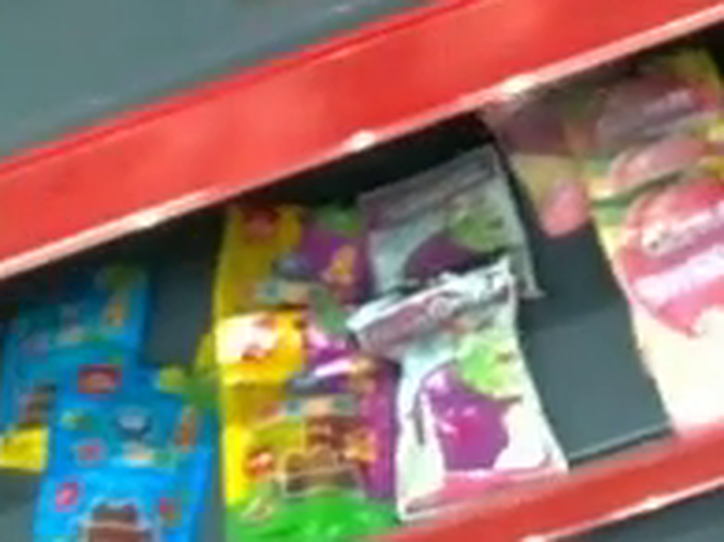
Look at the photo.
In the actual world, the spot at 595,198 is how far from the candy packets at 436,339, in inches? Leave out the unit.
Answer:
5.5
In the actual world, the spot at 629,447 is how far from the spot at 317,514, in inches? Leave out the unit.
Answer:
7.7
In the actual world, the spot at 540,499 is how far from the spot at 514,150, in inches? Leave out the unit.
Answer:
10.2
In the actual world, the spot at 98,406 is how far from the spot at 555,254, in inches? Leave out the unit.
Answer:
12.8
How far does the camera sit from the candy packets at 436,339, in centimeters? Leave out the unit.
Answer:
78.9
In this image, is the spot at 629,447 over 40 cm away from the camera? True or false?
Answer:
true
